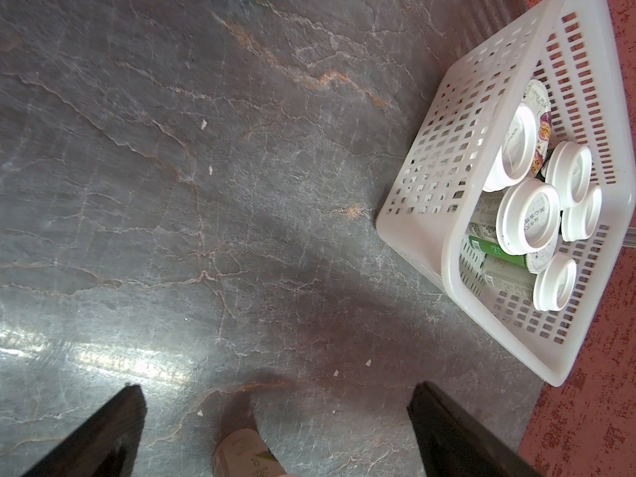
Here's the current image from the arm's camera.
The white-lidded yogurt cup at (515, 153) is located 12 inches from the end effector's fingertips.
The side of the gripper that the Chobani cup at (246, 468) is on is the left.
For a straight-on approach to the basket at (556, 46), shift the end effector 10 inches to the right and 5 inches up.
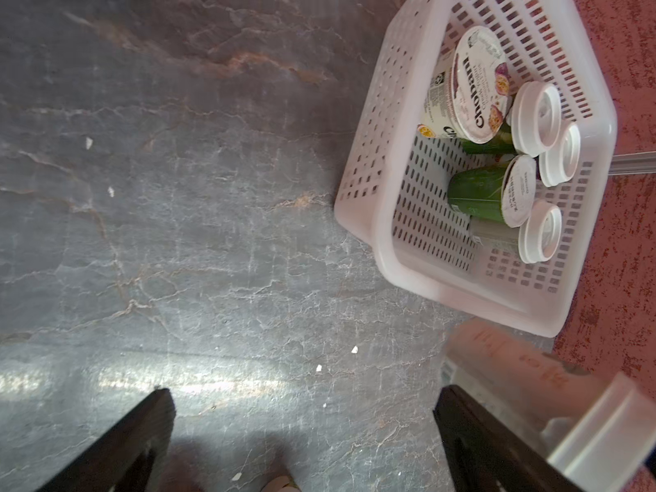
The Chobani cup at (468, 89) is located 11 inches from the end effector's fingertips.
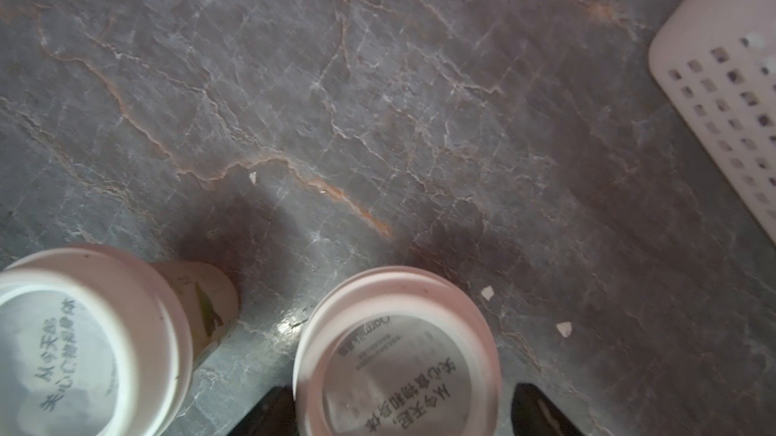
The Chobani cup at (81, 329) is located 4 inches from the end effector's fingertips.
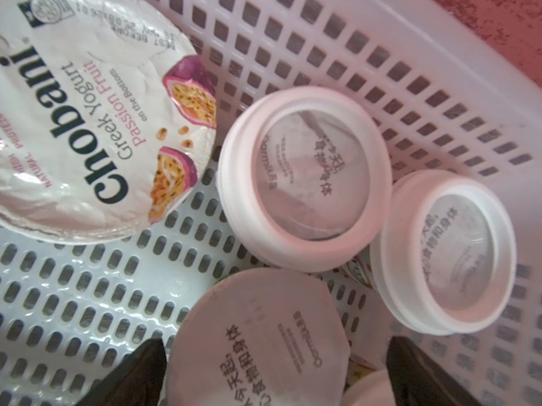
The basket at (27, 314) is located 5 inches from the end effector's fingertips.
